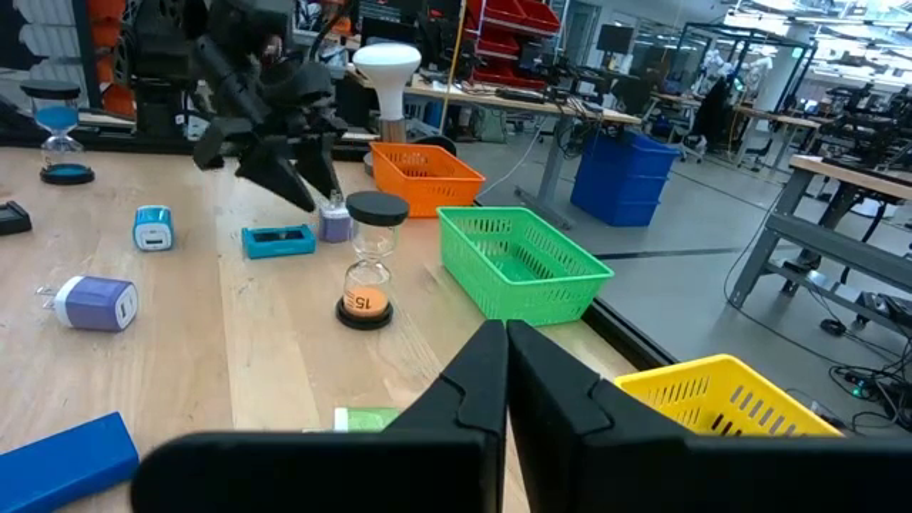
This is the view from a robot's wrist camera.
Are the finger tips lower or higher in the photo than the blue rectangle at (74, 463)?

Higher

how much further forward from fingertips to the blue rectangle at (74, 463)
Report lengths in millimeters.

About 71 mm

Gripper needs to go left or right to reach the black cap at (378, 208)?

Left

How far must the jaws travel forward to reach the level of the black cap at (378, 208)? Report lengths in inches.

About 9.1 in

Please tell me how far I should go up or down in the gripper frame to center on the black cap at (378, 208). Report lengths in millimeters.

Down: 27 mm

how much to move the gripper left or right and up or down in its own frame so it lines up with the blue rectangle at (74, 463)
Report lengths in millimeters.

Left: 191 mm, down: 109 mm

